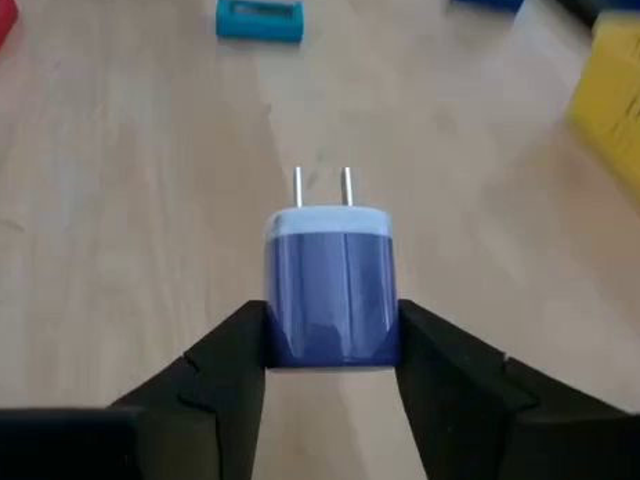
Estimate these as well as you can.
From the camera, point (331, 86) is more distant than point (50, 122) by 63 millimeters.
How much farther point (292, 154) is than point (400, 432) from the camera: 83 millimeters.
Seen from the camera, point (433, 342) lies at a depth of 83 millimeters.
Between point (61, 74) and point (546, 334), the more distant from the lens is point (61, 74).
